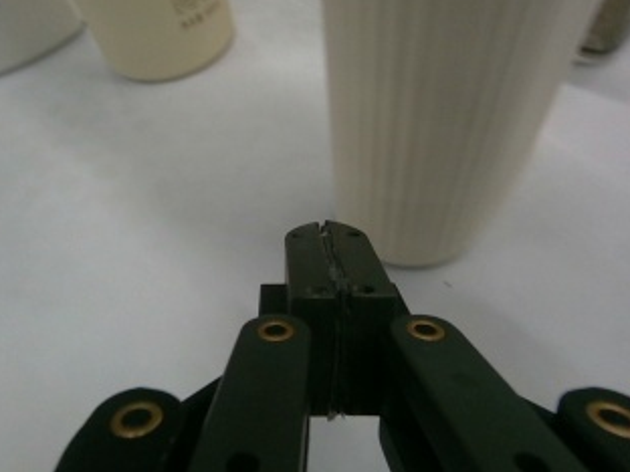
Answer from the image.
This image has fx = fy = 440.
- point (582, 245) z-depth (centimeters): 16.0
- straight-line distance point (590, 142) to point (505, 287) (centimeters): 8.1
- 3D distance between point (626, 376) and point (261, 103) (centimeters): 18.0
- point (261, 103) range from camera (centimeters): 21.8
- point (554, 325) depth (from camera) (centimeters): 14.4
